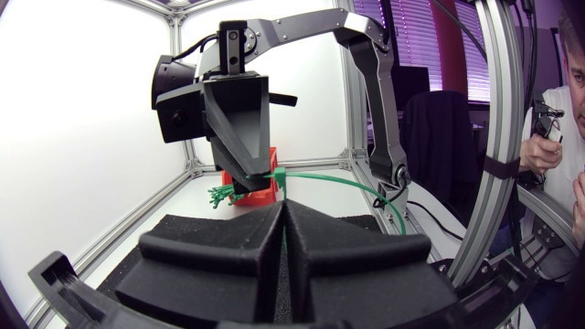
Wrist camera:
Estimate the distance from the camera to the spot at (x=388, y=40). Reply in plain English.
307 millimetres from the camera.
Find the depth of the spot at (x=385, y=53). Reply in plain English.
I'd say 311 millimetres.
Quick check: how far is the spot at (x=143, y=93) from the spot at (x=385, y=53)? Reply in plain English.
My estimate is 764 millimetres.
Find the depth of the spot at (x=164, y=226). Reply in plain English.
The depth is 483 millimetres.
